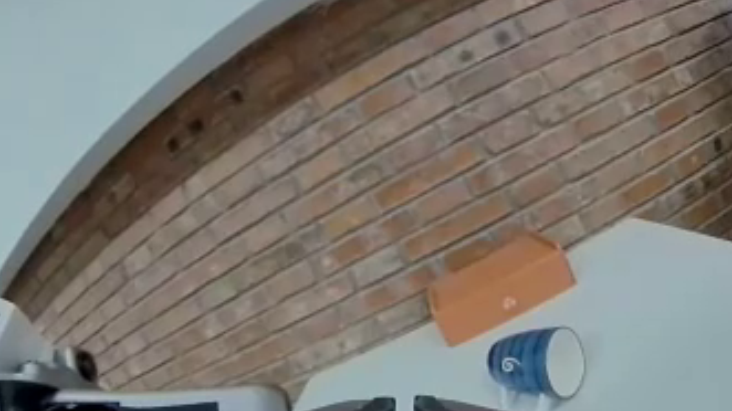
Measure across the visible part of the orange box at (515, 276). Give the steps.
Physical span: about 23.5 cm
Edges: (434, 319), (562, 253)
Span in the image = sqrt((562 - 434)^2 + (319 - 253)^2) = 144 px
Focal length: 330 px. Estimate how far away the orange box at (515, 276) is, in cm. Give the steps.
Depth = focal length * physical span / span in the image = 330 * 23.5 / 144 = 53.9 cm
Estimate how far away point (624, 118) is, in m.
0.591
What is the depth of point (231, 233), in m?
0.694
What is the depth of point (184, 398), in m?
0.116
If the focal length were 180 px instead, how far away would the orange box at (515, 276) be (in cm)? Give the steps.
Depth = focal length * physical span / span in the image = 180 * 23.5 / 144 = 29.4 cm
